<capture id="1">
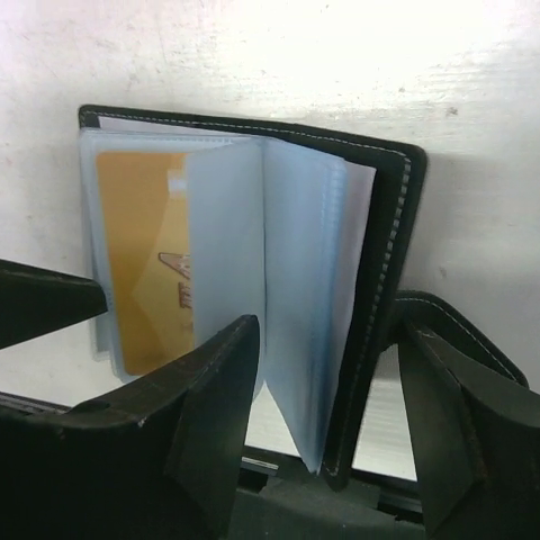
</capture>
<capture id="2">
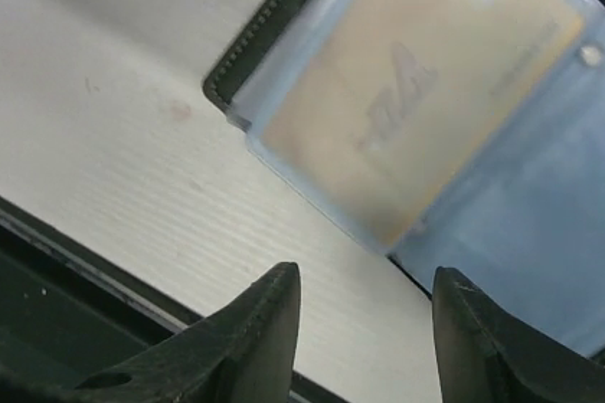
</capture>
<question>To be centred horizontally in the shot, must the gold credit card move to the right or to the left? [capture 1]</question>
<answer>Right</answer>
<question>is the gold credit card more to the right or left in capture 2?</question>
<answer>Right</answer>
